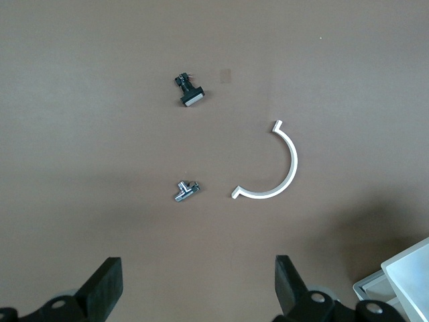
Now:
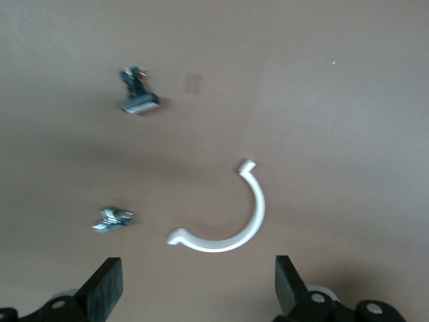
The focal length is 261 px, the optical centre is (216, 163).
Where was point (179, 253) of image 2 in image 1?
[242, 206]
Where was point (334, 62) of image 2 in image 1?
[320, 37]
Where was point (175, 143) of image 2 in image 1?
[222, 121]
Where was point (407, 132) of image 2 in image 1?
[389, 73]
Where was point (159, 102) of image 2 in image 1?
[205, 94]
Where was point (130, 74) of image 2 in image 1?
[181, 78]
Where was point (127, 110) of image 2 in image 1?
[184, 104]
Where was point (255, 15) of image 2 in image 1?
[258, 20]
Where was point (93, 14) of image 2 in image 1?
[150, 46]
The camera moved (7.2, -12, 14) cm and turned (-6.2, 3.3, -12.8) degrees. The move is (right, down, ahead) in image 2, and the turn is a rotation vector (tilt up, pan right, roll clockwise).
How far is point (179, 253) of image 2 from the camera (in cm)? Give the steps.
Same point in image 1: (242, 206)
Lens distortion: small
Without the rotation = (242, 206) rotated by (6.2, -3.3, 12.8) degrees = (220, 180)
Parallax in y = 180 - 253 = -73 px
Pixels from centre = 180 - 163 = 17 px
Depth = (focal length · move down - pixels from centre · move ahead) / parallax = (261 · (-12) - 17 · 14) / (-73) = (-3132 - 238) / (-73) = -3370 / (-73) = 46.2 cm
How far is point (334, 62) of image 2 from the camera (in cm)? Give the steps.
Same point in image 1: (320, 37)
Lens distortion: small
Without the rotation = (320, 37) rotated by (6.2, -3.3, 12.8) degrees = (337, 30)
Parallax in y = 30 - 62 = -32 px
Pixels from centre = 30 - 163 = -133 px
Depth = (focal length · move down - pixels from centre · move ahead) / parallax = (261 · (-12) - (-133) · 14) / (-32) = (-3132 - (-1862)) / (-32) = -1270 / (-32) = 39.7 cm
